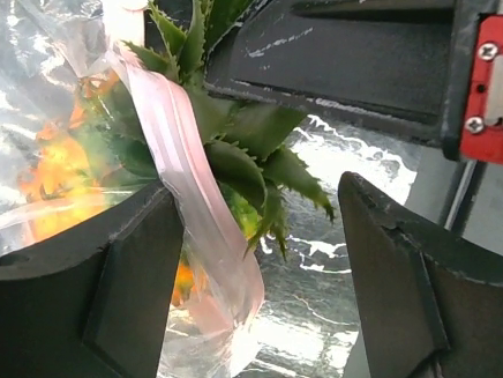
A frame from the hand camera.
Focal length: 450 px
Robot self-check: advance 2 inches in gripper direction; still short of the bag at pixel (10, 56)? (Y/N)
Y

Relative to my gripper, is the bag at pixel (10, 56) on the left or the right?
left

